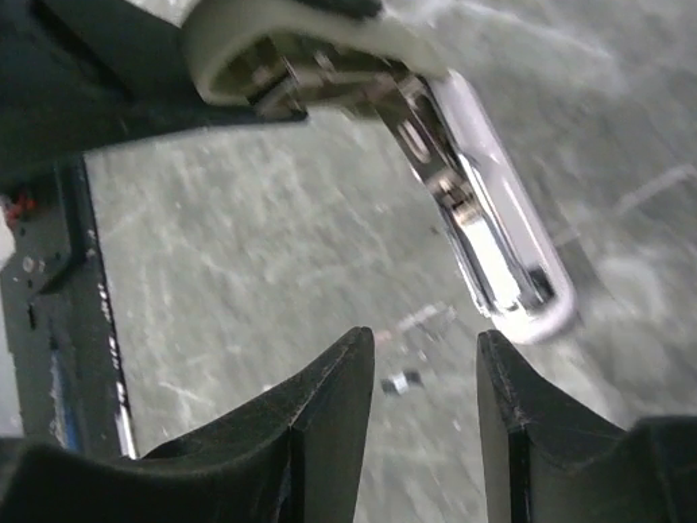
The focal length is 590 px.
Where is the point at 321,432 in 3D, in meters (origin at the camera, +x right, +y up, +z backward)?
(-0.004, -0.026, -0.090)

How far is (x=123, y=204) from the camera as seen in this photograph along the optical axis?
382 millimetres

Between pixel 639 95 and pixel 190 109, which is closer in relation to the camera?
pixel 190 109

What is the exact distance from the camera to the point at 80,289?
1.328ft

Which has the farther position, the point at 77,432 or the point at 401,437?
the point at 77,432

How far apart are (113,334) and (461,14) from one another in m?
0.276

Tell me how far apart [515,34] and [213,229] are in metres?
0.183

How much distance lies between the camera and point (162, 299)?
345 millimetres

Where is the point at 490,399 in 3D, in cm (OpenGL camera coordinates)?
(2.4, -2.4, -9.8)

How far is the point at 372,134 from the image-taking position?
0.825ft

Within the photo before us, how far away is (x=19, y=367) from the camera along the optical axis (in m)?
0.442

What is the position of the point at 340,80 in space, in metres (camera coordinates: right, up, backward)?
(-0.002, 0.049, -0.160)

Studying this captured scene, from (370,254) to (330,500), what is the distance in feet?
0.508

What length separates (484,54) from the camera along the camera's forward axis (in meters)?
0.217

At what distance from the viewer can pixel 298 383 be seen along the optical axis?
0.348 ft

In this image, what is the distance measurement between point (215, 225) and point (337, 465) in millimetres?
232

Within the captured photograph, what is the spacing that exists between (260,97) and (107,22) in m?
0.040

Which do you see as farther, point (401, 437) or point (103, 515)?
point (401, 437)

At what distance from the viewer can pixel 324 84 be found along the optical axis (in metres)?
0.155

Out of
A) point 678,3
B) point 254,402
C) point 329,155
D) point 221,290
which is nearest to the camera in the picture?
point 254,402

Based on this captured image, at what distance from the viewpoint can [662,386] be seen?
0.164 meters

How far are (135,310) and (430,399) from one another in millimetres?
210

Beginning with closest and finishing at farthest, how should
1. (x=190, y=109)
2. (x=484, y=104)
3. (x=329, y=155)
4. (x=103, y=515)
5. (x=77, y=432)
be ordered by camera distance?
(x=103, y=515)
(x=190, y=109)
(x=484, y=104)
(x=329, y=155)
(x=77, y=432)
